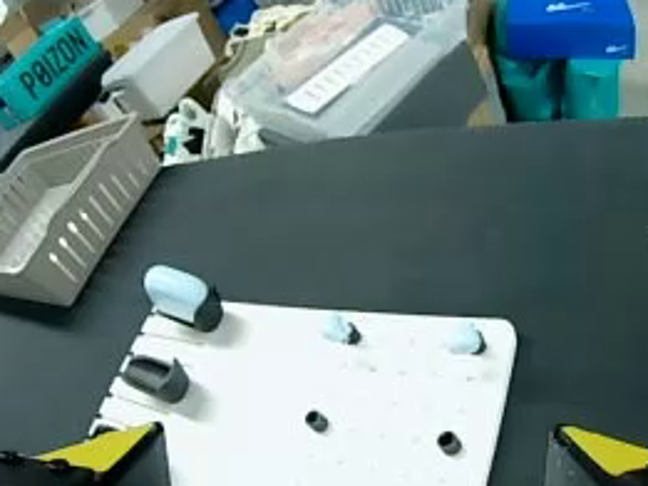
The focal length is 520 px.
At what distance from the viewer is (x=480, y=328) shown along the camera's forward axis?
290 millimetres

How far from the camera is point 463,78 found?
80.7 centimetres

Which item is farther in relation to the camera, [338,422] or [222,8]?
[222,8]

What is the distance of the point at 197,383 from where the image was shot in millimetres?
357

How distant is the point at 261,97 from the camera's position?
0.927 meters

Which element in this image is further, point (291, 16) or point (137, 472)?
point (291, 16)

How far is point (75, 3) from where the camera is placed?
3.223 m

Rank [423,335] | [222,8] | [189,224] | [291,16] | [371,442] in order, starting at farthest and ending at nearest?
[222,8] > [291,16] > [189,224] > [423,335] > [371,442]

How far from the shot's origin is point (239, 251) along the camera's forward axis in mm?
449

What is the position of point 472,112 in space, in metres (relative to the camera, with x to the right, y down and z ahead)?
(0.254, -0.225, 0.856)

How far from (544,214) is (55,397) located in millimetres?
445

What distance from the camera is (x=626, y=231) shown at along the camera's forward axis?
0.960ft

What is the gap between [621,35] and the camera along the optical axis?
3.373ft

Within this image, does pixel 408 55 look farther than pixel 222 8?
No

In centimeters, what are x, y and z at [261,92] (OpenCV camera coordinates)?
(-11.9, -28.3, 95.6)

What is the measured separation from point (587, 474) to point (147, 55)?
1920mm

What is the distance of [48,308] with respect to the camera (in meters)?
0.542

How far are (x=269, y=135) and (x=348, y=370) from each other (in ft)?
1.891

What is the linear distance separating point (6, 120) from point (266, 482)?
4.977 ft

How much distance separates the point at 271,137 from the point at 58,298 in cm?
43.1

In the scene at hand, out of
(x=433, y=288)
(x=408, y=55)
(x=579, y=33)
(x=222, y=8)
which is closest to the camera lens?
(x=433, y=288)

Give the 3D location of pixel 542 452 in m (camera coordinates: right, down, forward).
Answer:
(0.109, 0.107, 0.233)

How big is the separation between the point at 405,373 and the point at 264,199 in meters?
0.247
